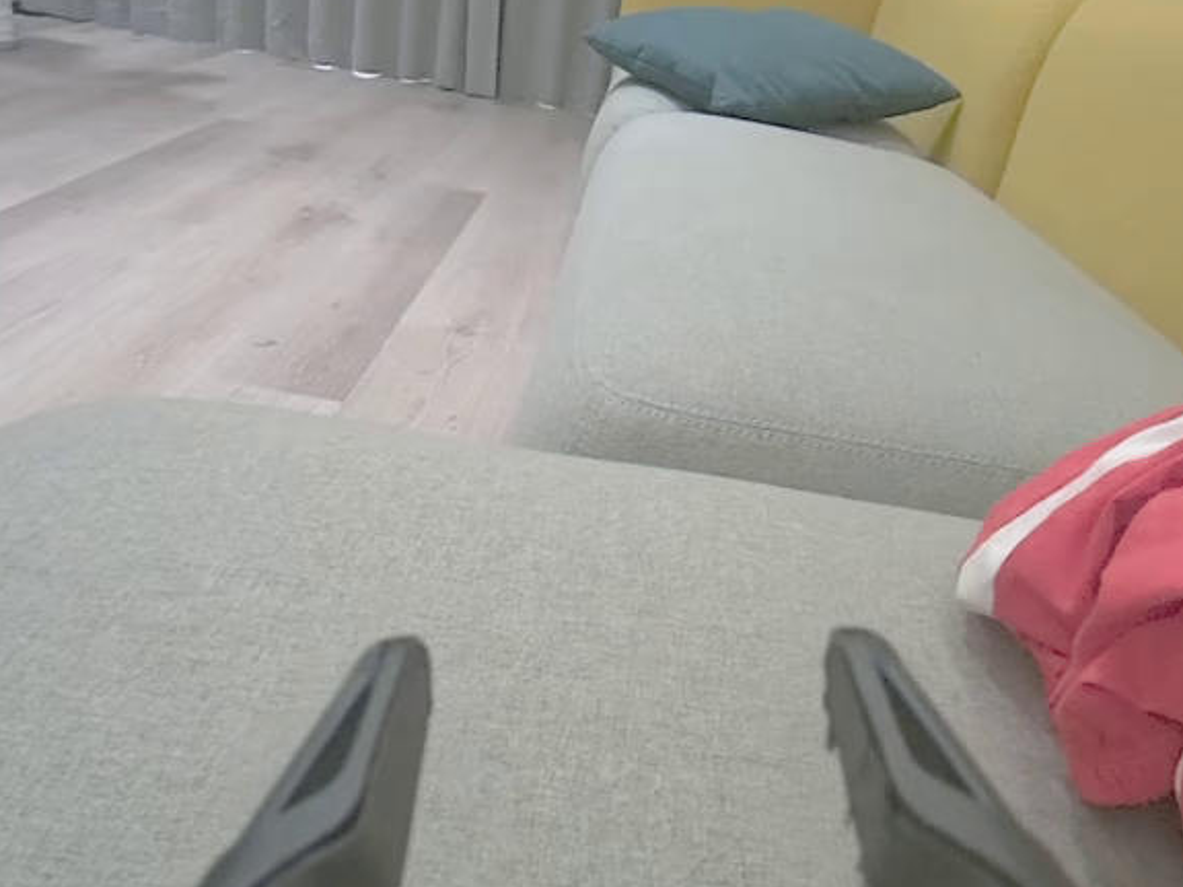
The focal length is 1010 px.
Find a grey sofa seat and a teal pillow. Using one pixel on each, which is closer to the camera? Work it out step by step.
Grey sofa seat: at (828, 334), depth: about 68.9 cm
Teal pillow: at (780, 66), depth: about 156.2 cm
Depths: 68.9 < 156.2
Closer to the camera: grey sofa seat
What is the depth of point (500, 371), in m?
1.46
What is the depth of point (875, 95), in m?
1.61
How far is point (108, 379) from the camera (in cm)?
122.7
